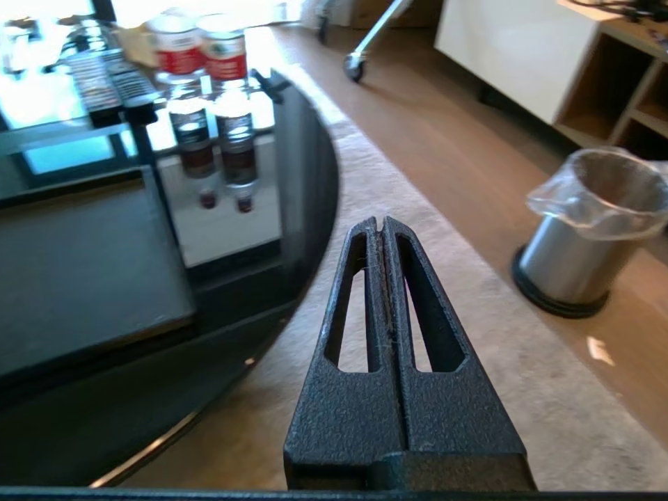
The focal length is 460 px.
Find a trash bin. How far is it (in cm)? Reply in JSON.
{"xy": [591, 237], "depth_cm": 77.2}
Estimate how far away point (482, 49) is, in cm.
150.5
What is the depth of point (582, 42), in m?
1.186
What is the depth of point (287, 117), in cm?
66.0
